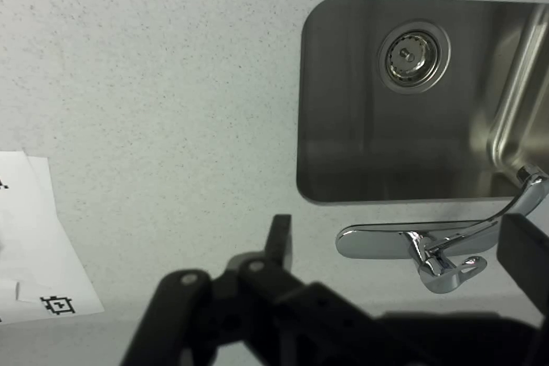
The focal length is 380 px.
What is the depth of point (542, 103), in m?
0.60
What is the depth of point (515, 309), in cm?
70.1
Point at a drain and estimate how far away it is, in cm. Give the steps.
Pixel: (416, 46)
Endpoints: (415, 22), (415, 92)
Span in the image = 92 - 22 = 70 px
True span ≈ 10.7 cm
Depth = focal length · true span / span in the image = 380 · 10.7 / 70 = 58.1 cm
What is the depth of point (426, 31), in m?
0.58
